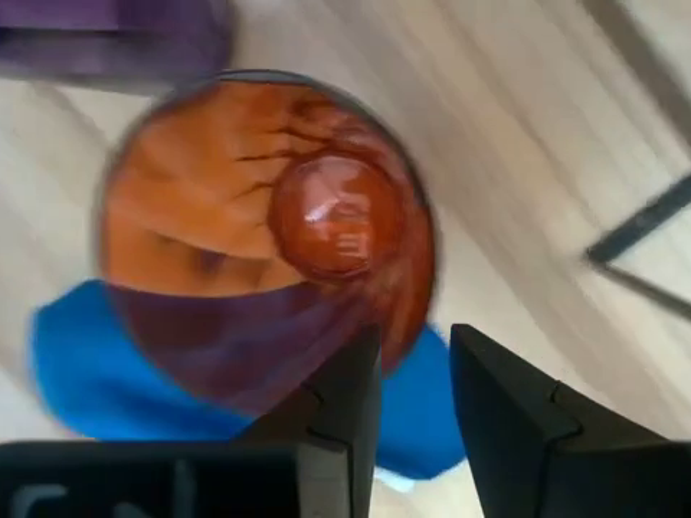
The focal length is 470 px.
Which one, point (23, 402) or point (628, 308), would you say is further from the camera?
point (23, 402)

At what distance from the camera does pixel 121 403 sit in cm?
22.1

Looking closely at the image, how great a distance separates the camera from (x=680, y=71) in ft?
0.627

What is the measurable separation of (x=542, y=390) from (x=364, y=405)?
2.7 centimetres

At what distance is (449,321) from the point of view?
8.99 inches

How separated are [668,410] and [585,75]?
16.8 cm

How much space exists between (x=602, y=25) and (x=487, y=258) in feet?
0.371

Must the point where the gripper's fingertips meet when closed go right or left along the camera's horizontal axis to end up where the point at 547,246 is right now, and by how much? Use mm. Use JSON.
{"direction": "right", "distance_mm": 78}

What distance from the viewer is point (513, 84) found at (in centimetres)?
20.3

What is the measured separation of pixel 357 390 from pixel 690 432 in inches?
9.32

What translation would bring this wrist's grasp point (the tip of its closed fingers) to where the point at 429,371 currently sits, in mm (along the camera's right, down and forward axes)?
(25, 38, 124)

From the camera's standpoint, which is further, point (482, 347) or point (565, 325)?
point (565, 325)

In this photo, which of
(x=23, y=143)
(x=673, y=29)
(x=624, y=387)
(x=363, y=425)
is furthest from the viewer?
(x=23, y=143)

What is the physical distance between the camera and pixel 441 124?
21.2 centimetres

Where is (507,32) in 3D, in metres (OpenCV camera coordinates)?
(0.072, -0.100, 0.200)

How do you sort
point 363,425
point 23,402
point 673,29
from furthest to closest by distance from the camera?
point 23,402, point 673,29, point 363,425

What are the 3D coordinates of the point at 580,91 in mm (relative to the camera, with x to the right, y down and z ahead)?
(105, -75, 199)

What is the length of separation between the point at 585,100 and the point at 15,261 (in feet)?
0.978

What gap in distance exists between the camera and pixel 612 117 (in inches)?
7.83

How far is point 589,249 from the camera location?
211mm

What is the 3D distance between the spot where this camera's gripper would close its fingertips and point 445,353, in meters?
0.128

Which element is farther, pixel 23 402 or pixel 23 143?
pixel 23 402

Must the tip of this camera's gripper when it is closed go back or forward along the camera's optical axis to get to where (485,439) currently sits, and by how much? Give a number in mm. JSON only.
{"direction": "back", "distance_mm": 30}

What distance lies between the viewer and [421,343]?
22.9cm

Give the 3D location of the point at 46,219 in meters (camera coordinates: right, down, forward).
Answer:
(-0.155, -0.021, 0.251)

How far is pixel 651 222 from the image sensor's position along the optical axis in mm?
204

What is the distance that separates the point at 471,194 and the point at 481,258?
31 mm
